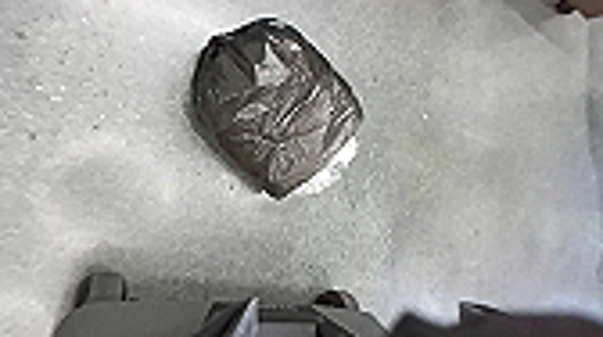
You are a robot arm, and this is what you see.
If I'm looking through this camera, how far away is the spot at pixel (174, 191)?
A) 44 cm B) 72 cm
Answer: B) 72 cm
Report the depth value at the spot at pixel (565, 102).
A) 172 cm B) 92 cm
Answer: A) 172 cm
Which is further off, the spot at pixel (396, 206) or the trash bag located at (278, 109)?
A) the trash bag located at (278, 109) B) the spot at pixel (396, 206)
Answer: B) the spot at pixel (396, 206)
